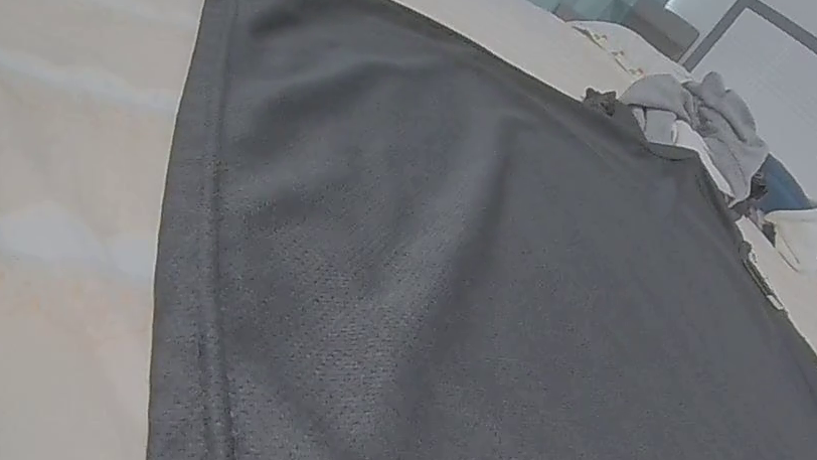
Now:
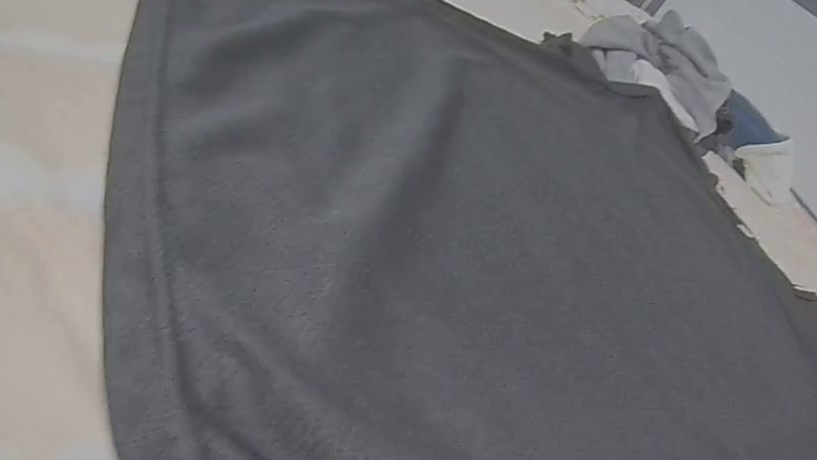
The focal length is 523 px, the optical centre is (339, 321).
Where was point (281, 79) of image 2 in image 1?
[337, 139]
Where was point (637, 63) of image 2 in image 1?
[676, 124]
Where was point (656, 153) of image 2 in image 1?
[692, 220]
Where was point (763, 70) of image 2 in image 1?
[796, 133]
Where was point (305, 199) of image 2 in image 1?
[359, 278]
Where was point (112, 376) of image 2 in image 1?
out of view
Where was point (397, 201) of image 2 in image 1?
[449, 281]
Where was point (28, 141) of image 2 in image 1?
[79, 197]
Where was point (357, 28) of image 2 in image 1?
[411, 84]
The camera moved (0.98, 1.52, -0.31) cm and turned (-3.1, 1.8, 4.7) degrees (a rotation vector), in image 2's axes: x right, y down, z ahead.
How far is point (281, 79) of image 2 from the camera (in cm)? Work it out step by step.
In image 1: (337, 139)
Lens distortion: too large to triangulate
Depth by eye ≈ 19.2 cm
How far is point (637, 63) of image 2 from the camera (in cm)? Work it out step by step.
In image 1: (676, 124)
Lens distortion: too large to triangulate
Depth by eye ≈ 61.2 cm
